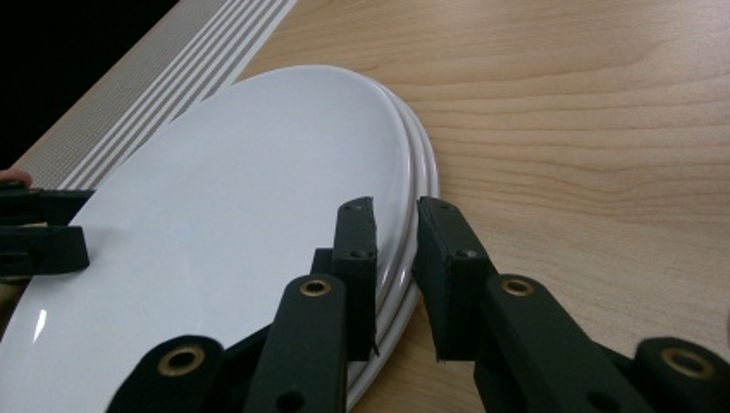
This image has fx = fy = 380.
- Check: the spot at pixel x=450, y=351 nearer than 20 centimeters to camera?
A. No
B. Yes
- B
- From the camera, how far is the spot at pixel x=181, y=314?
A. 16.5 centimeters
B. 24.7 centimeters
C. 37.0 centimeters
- A
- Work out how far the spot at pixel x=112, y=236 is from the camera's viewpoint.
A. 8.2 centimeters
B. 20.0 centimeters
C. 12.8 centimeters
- B
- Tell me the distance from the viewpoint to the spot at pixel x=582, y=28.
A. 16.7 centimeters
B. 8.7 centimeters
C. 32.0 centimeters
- A
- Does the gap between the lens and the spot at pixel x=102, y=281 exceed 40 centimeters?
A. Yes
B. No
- B
